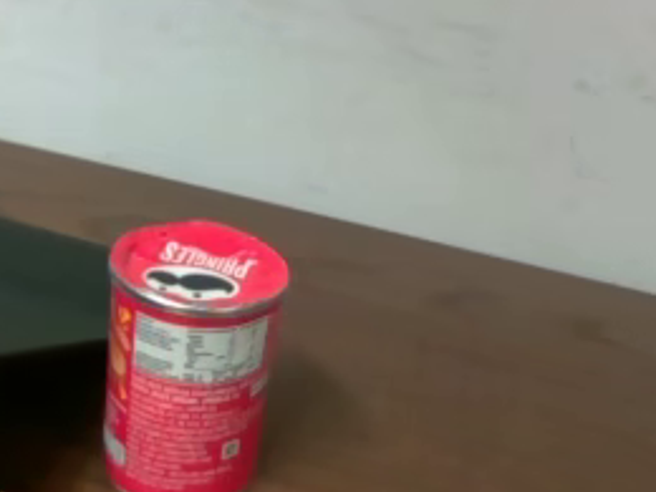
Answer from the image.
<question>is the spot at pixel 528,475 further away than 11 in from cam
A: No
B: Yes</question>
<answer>B</answer>
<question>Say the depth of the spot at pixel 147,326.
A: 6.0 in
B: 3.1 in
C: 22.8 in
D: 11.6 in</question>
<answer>D</answer>
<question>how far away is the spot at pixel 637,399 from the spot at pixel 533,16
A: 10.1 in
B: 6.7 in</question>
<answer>A</answer>
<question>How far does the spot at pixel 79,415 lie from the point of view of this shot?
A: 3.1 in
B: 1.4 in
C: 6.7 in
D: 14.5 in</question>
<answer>D</answer>
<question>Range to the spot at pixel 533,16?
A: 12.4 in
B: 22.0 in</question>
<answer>B</answer>
